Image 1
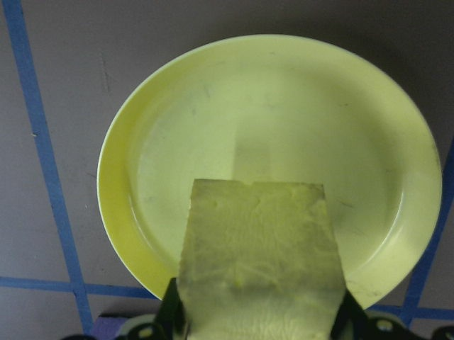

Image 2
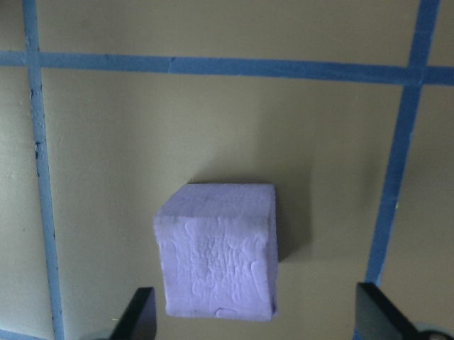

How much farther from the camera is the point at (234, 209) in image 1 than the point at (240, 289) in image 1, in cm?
2.3
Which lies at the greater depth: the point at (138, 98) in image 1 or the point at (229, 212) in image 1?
point at (138, 98) in image 1
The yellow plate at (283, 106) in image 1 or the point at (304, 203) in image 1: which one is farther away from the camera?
yellow plate at (283, 106) in image 1
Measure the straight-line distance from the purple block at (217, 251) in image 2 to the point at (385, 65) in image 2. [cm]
15.6
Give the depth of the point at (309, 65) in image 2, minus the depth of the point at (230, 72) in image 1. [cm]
4.9
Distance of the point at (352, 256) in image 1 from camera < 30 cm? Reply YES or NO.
YES
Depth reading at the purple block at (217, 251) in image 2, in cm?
18.3
